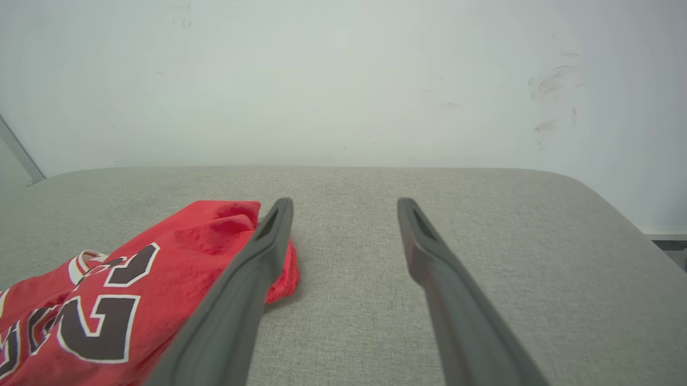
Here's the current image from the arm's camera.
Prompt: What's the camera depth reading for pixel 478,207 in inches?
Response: 14.0 inches

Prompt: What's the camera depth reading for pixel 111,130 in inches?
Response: 26.9 inches

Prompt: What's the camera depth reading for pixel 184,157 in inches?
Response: 27.6 inches

